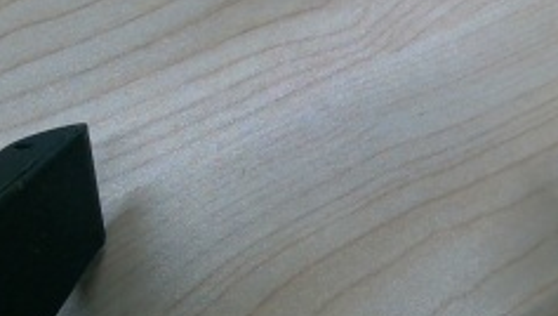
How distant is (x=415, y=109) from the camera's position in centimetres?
11.2

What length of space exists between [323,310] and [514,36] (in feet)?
0.259

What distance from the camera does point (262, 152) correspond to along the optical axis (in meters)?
0.109

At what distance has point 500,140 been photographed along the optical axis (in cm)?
10.9

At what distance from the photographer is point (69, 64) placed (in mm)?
119

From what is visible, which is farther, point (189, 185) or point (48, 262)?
point (189, 185)

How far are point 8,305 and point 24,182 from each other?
16 millimetres

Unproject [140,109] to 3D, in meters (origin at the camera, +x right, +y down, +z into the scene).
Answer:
(-0.031, -0.011, 0.114)

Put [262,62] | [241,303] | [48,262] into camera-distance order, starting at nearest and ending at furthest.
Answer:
1. [48,262]
2. [241,303]
3. [262,62]

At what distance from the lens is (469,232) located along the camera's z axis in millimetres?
101

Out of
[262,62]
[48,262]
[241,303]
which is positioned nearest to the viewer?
[48,262]

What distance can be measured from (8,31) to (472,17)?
11.2cm

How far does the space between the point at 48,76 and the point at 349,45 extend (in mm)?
70

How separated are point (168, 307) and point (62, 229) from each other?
29mm

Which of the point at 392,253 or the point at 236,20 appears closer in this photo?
the point at 392,253

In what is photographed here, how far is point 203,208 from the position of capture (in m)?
0.105

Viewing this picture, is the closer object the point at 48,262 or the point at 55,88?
the point at 48,262

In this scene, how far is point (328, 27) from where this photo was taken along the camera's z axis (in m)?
0.122

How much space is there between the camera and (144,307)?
98 millimetres

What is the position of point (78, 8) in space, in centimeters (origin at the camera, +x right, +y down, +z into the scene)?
(-4.9, -3.7, 12.5)

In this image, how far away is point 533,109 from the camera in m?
0.112

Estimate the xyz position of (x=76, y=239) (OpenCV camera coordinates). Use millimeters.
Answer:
(-31, 13, 81)

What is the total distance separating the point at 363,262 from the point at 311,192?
0.058ft
